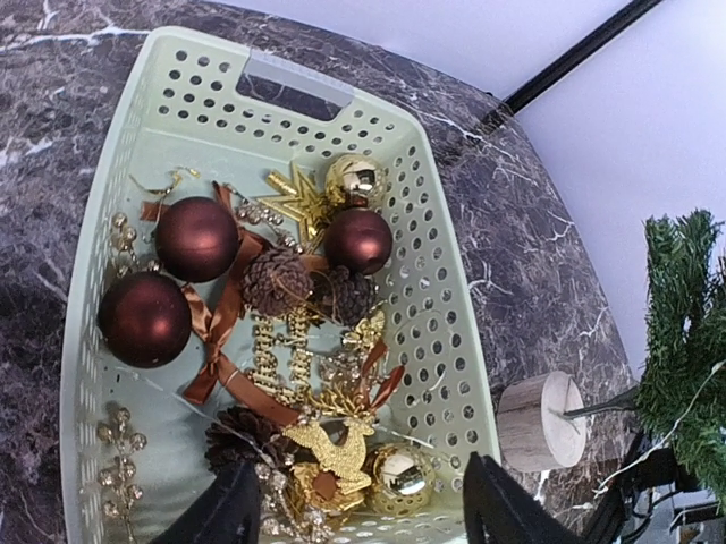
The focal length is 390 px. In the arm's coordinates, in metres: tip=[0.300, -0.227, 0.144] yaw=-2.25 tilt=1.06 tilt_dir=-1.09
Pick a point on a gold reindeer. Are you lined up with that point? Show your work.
Gold reindeer: pixel (332, 449)
Where the gripper would land if lowered straight down: (221, 469)
Offset right in the picture ≈ 0.056 m
Offset up in the picture ≈ 0.016 m
Picture right, in the arm's axes = (cos(yaw), sin(yaw)) = (cos(-2.25), sin(-2.25)) = (-0.628, -0.778)
Picture up, in the arm's axes = (-sin(yaw), cos(yaw)) = (0.778, -0.628)
Move = offset right × picture right + offset up × picture up = 0.056 × (-0.628, -0.778) + 0.016 × (0.778, -0.628) = (-0.023, -0.054) m
New position = tip + move = (0.300, -0.227) + (-0.023, -0.054) = (0.277, -0.281) m
Length of the move = √((-0.023)² + (-0.054)²) = 0.059 m
Lined up (within 0.02 m)? 0.059 ≥ 0.02, so no
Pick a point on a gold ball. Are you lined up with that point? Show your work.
Gold ball: pixel (403, 477)
Where the gripper would land if lowered straight down: (221, 469)
Offset right in the picture ≈ 0.097 m
Offset up in the picture ≈ -0.002 m
Picture right, in the arm's axes = (cos(yaw), sin(yaw)) = (cos(-2.25), sin(-2.25)) = (-0.628, -0.778)
Picture up, in the arm's axes = (-sin(yaw), cos(yaw)) = (0.778, -0.628)
Move = offset right × picture right + offset up × picture up = 0.097 × (-0.628, -0.778) + (-0.002) × (0.778, -0.628) = (-0.062, -0.074) m
New position = tip + move = (0.300, -0.227) + (-0.062, -0.074) = (0.238, -0.301) m
Length of the move = √((-0.062)² + (-0.074)²) = 0.097 m
Lined up (within 0.02 m)? 0.097 ≥ 0.02, so no
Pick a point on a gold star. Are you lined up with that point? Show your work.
Gold star: pixel (297, 195)
Where the gripper would land if lowered straight down: (221, 469)
Offset right in the picture ≈ 0.031 m
Offset up in the picture ≈ 0.194 m
Picture right, in the arm's axes = (cos(yaw), sin(yaw)) = (cos(-2.25), sin(-2.25)) = (-0.628, -0.778)
Picture up, in the arm's axes = (-sin(yaw), cos(yaw)) = (0.778, -0.628)
Move = offset right × picture right + offset up × picture up = 0.031 × (-0.628, -0.778) + 0.194 × (0.778, -0.628) = (0.131, -0.146) m
New position = tip + move = (0.300, -0.227) + (0.131, -0.146) = (0.431, -0.373) m
Length of the move = √(0.131² + (-0.146)²) = 0.196 m
Lined up (within 0.02 m)? 0.196 ≥ 0.02, so no
